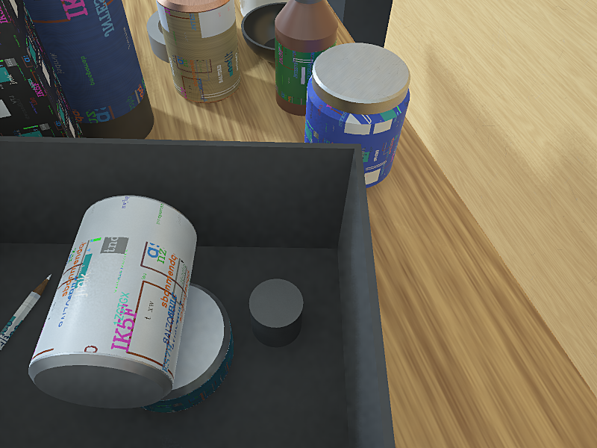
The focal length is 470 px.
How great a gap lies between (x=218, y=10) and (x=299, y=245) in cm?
23.1

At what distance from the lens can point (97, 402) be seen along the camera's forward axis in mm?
270

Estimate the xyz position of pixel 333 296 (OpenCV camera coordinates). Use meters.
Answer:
(0.028, 0.057, 0.375)

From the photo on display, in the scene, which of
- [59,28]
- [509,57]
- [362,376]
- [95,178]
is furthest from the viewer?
[509,57]

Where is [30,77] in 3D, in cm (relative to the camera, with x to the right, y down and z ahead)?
(-17.8, -9.7, 31.4)

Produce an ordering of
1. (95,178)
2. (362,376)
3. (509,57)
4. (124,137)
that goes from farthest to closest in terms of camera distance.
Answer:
(509,57), (124,137), (95,178), (362,376)

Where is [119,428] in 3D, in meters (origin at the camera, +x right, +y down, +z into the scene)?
(-0.118, 0.135, 0.311)

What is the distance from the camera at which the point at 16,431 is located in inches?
12.13

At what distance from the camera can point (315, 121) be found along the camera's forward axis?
397 mm

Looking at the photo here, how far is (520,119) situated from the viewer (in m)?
0.751

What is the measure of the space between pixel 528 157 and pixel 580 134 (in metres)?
0.109

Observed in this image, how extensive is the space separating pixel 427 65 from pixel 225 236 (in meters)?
0.752

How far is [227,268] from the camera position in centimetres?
38.7

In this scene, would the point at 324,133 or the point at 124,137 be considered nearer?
the point at 324,133

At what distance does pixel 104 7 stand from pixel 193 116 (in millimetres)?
149

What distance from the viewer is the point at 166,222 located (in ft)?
0.952

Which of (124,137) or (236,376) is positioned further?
(124,137)

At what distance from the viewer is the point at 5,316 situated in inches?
14.02

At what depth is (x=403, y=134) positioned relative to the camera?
1.624 ft

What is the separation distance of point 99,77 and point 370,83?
228 mm

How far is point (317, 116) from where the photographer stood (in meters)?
0.391

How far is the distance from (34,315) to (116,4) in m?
0.253
